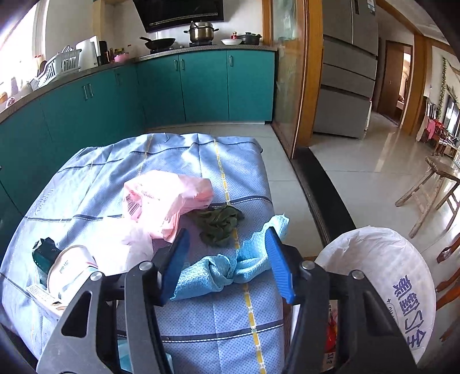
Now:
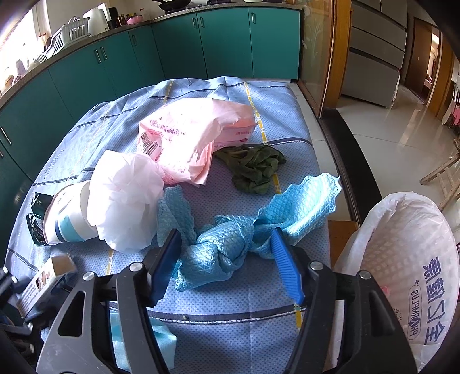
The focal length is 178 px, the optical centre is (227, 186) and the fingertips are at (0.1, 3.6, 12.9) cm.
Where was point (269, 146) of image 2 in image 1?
[230, 206]
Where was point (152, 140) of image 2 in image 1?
[135, 201]
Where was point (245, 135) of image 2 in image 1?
[205, 202]
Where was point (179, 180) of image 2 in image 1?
[156, 237]
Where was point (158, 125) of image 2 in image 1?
[139, 189]
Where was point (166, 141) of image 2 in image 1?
[145, 203]
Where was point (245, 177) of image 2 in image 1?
[209, 234]
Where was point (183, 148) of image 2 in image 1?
[158, 211]
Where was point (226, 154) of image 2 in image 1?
[195, 214]
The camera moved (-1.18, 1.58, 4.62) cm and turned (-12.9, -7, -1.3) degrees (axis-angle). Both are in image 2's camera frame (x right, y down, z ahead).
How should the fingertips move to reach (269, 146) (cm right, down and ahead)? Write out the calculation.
Same point in image 1: (230, 206)
Lens distortion: too large to triangulate
Depth ≈ 16.9 cm
Right of the camera ≈ 4.1 cm
Down from the camera ≈ -4.0 cm
From the fingertips = (right, down, depth) - fingertips = (4.1, -4.0, 16.9) - (0.1, 3.6, 12.9) = (4.0, -7.6, 4.0) cm
Between the fingers? no
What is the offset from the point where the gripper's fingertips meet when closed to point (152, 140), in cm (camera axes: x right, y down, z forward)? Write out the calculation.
Same point in image 1: (135, 201)
Lens distortion: too large to triangulate
Depth ≈ 16.7 cm
Right of the camera ≈ -7.7 cm
Down from the camera ≈ -4.7 cm
From the fingertips = (right, down, depth) - fingertips = (-7.7, -4.7, 16.7) - (0.1, 3.6, 12.9) = (-7.8, -8.3, 3.8) cm
Between the fingers? no
